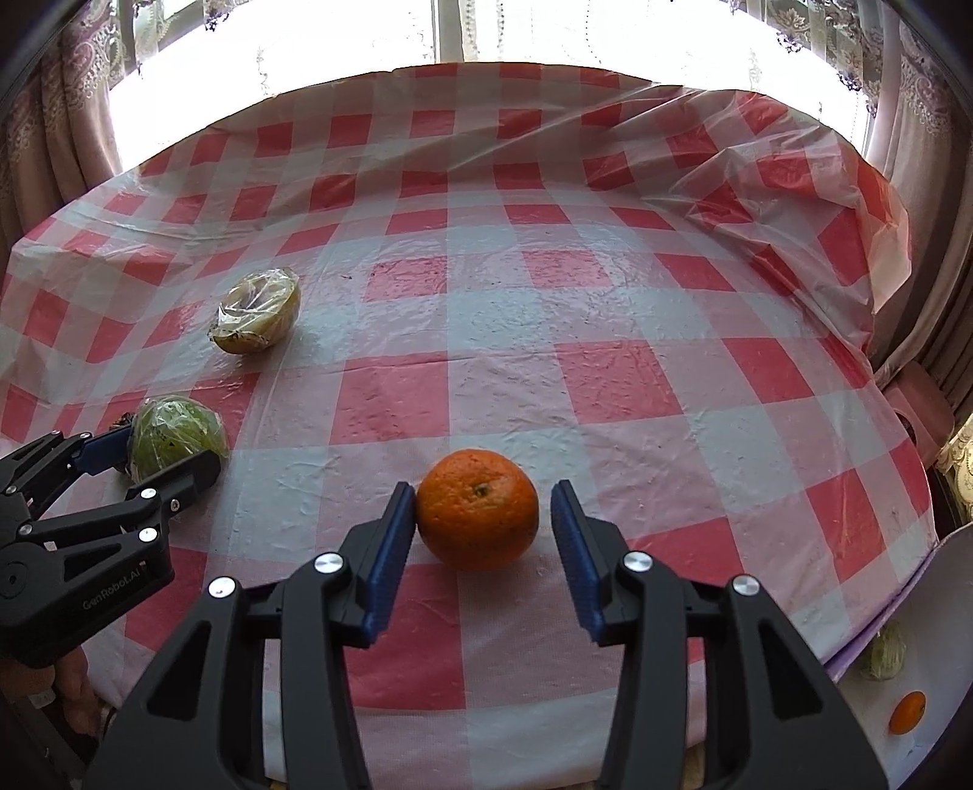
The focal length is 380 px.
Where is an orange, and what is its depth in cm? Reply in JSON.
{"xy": [478, 511], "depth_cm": 10.6}
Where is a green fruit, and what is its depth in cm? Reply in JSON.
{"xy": [174, 429], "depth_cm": 13.0}
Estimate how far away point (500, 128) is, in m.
0.384
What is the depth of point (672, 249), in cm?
28.4
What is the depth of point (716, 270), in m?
0.264
